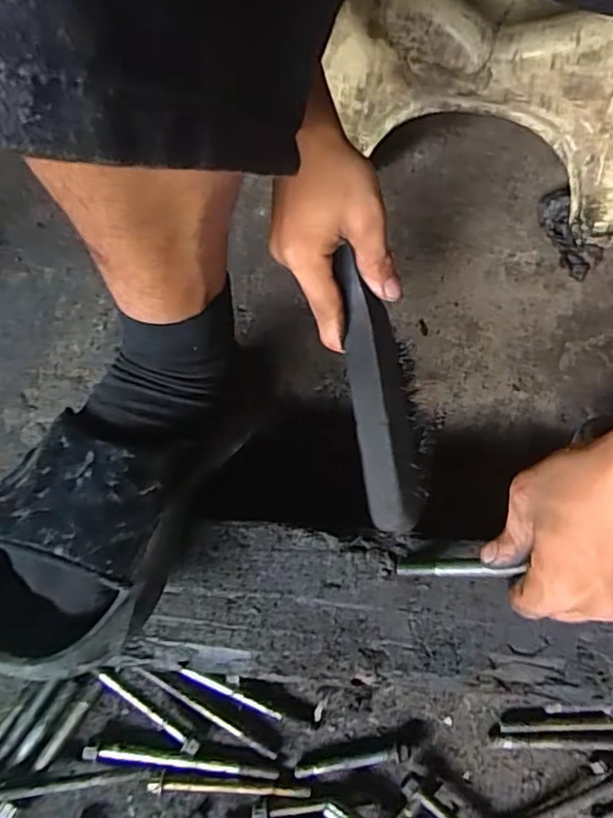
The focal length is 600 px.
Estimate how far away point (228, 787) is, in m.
0.42
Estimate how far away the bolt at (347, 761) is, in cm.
43.0
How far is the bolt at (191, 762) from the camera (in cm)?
42.4
